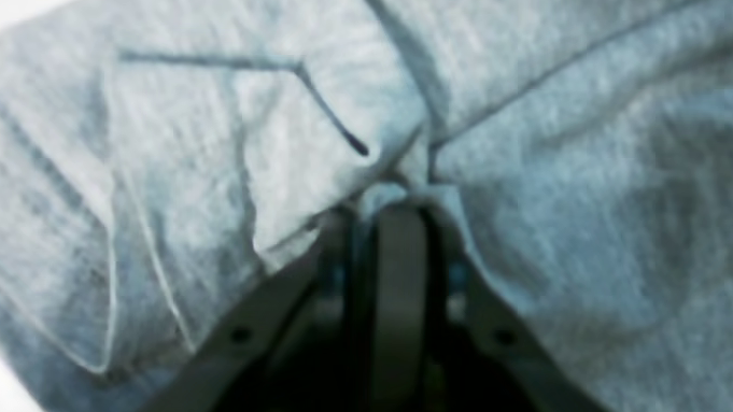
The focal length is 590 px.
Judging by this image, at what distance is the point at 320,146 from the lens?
0.137m

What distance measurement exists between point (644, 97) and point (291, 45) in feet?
0.281

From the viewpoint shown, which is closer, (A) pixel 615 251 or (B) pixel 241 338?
(B) pixel 241 338

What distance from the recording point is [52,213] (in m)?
0.147

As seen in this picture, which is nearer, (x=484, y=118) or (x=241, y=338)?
(x=241, y=338)

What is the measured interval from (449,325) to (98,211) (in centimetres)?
9.6

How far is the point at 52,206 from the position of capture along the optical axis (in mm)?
146

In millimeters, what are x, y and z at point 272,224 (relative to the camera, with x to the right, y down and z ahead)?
(-21, 5, 134)

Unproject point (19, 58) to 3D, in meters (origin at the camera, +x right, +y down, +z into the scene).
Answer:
(-0.080, -0.034, 0.143)

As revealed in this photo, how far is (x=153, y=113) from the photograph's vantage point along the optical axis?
14.0 cm

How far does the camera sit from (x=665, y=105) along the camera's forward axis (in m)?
0.144

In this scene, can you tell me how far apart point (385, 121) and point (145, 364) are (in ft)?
0.280

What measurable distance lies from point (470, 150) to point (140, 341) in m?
0.094

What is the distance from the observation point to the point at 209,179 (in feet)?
0.459

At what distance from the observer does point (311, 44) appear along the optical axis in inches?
5.53

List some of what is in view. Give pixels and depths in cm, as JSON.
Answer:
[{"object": "T-shirt", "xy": [714, 204], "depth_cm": 14.4}]

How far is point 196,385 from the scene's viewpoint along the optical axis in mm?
76
